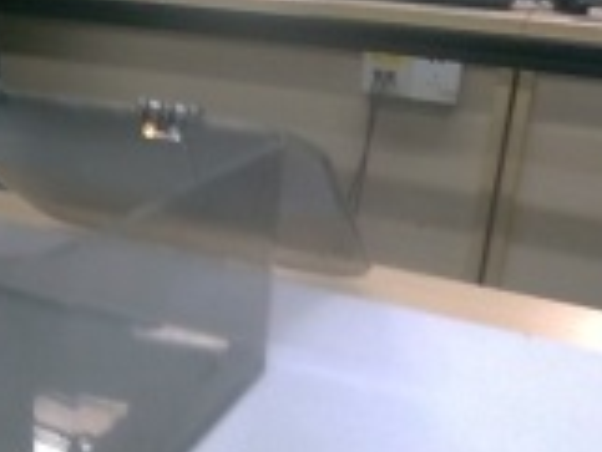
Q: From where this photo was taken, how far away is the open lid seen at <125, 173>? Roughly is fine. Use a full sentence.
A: Seen from the camera, the open lid seen at <125, 173> lies at a depth of 14 in.
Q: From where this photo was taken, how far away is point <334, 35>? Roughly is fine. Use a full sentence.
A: Seen from the camera, point <334, 35> lies at a depth of 45 in.
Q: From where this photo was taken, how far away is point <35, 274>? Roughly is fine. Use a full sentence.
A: Seen from the camera, point <35, 274> lies at a depth of 7 in.
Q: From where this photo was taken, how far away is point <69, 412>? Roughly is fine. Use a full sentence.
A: Seen from the camera, point <69, 412> lies at a depth of 8 in.
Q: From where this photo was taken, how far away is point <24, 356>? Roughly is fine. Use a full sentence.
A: Seen from the camera, point <24, 356> lies at a depth of 8 in.
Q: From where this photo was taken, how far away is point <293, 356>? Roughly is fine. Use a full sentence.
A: Seen from the camera, point <293, 356> lies at a depth of 14 in.
